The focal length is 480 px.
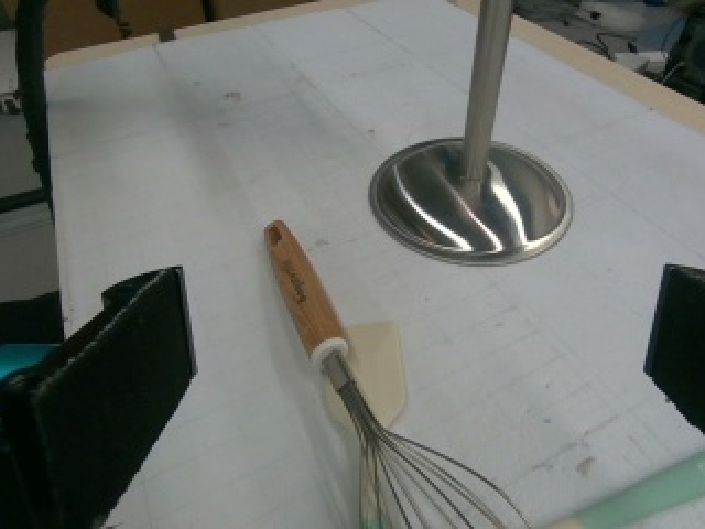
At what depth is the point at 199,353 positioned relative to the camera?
0.269 meters

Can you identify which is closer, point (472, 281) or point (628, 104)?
point (472, 281)

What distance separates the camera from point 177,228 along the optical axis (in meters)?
0.345

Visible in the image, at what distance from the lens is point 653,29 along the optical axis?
206.7cm

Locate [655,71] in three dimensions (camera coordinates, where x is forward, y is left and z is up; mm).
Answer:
(1661, -1083, 689)

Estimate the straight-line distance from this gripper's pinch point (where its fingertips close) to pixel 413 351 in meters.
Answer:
0.157

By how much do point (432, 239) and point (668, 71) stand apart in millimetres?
1603

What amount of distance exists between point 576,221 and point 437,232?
3.95 inches

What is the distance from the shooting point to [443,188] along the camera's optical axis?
13.77 inches

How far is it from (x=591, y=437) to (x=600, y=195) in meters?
0.195

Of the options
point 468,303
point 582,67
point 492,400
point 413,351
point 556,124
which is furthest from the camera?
point 582,67

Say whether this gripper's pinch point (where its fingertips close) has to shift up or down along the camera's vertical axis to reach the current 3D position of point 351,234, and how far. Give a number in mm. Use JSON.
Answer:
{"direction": "up", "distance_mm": 27}

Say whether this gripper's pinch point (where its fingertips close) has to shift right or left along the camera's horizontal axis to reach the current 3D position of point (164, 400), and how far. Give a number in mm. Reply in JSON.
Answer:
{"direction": "left", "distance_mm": 44}

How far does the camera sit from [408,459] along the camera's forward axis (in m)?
0.221

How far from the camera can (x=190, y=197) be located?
368 mm

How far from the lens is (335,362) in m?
0.231

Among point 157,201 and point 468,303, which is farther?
point 157,201

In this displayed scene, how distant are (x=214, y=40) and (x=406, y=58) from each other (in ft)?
0.776

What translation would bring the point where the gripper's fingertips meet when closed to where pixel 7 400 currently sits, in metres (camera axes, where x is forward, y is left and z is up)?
(-0.058, 0.051, -0.009)

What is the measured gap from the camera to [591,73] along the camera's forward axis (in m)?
0.488

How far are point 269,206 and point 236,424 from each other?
0.559 feet

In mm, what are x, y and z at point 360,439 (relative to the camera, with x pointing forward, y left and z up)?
(223, -4, -82)

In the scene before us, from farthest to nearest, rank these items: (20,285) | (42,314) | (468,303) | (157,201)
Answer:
(20,285) → (42,314) → (157,201) → (468,303)

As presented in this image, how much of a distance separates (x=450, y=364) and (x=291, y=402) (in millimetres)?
85

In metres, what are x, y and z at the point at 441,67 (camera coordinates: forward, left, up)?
(0.506, -0.096, 0.210)

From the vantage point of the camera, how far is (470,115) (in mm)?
308

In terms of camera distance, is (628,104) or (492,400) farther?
(628,104)
